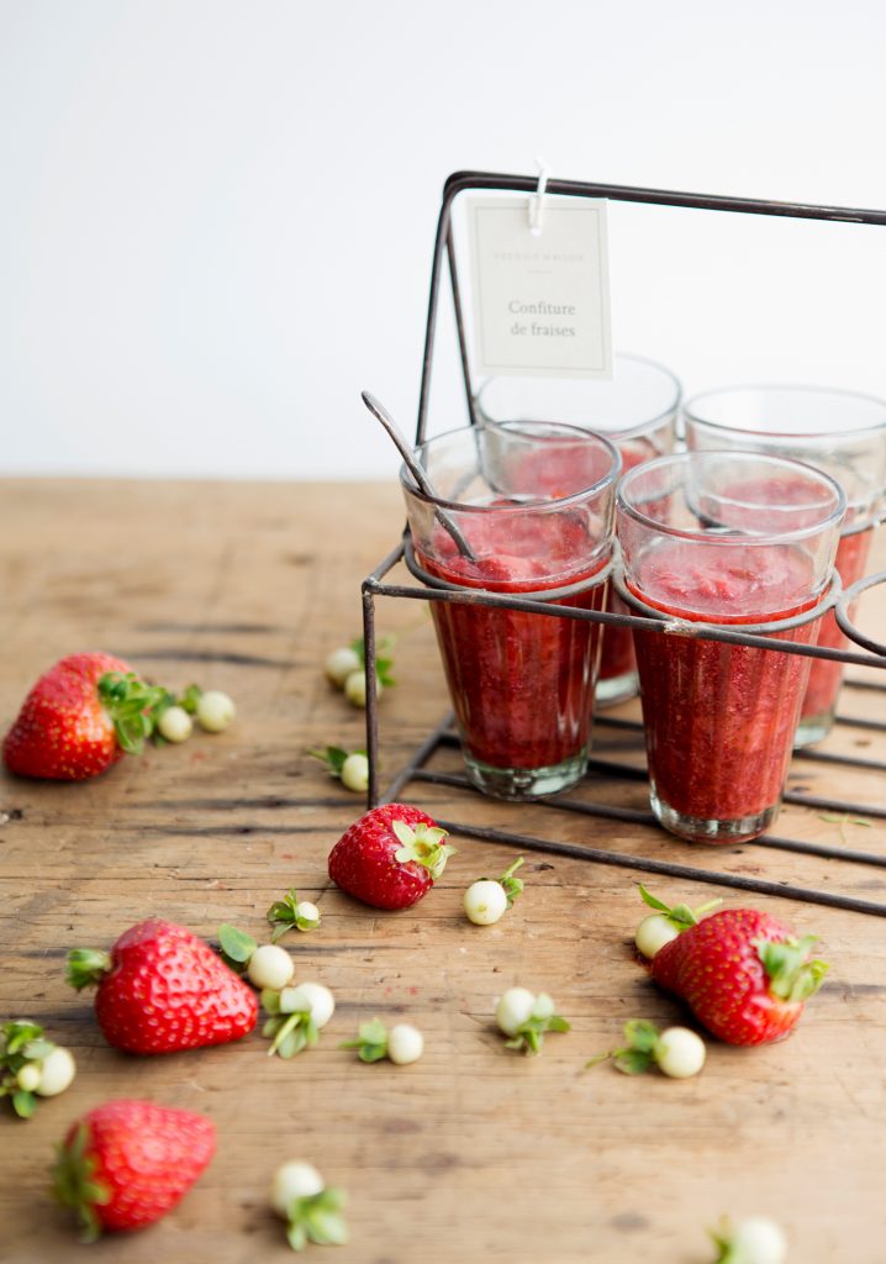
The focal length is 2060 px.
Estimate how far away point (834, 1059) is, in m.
0.503
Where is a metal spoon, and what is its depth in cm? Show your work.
Position in the image: (416, 470)
Opposite edges: (367, 390), (471, 561)
Apparent span = √((471 - 367)² + (561 - 390)²) = 200 px
True span ≈ 5.3 cm
Depth = focal length × true span / apparent span = 2060 × 5.3 / 200 = 54.6 cm
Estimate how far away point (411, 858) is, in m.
0.546
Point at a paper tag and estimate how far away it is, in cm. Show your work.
Position in the image: (541, 286)
Opposite edges: (527, 198), (554, 375)
Apparent span = √((554 - 527)² + (375 - 198)²) = 179 px
True span ≈ 5.0 cm
Depth = focal length × true span / apparent span = 2060 × 5.0 / 179 = 57.5 cm
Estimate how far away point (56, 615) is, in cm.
71.7
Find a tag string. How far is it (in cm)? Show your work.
Position in the image: (538, 199)
Opposite edges: (533, 235), (542, 158)
Apparent span = √((542 - 533)² + (235 - 158)²) = 78 px
True span ≈ 2.1 cm
Depth = focal length × true span / apparent span = 2060 × 2.1 / 78 = 55.5 cm
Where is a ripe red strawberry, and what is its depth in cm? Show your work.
Position in the image: (163, 990)
Opposite edges: (69, 964), (257, 1015)
Apparent span = √((257 - 69)² + (1015 - 964)²) = 195 px
True span ≈ 4.7 cm
Depth = focal length × true span / apparent span = 2060 × 4.7 / 195 = 49.7 cm
